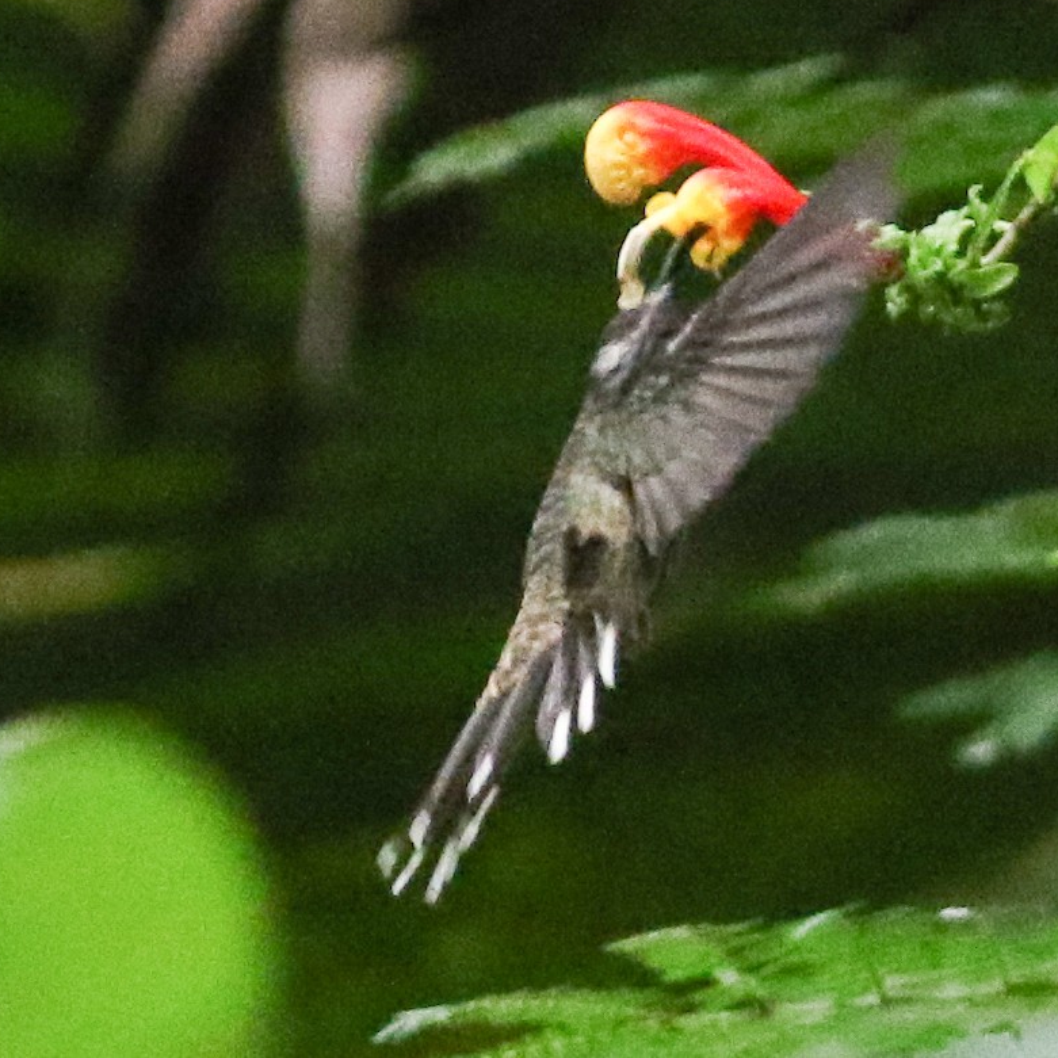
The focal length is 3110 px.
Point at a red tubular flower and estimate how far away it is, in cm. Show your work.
Pixel: (698, 199)
Edge pixels: (585, 142), (782, 222)
Size in pixels = √((782 - 585)² + (222 - 142)²) = 213 px
Actual size ≈ 3.9 cm
Depth = focal length × actual size / size in pixels = 3110 × 3.9 / 213 = 56.9 cm
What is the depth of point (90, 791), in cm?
44.3
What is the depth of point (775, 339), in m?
0.54
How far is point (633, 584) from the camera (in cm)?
62.3
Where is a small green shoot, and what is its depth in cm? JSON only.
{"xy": [982, 230], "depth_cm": 49.5}
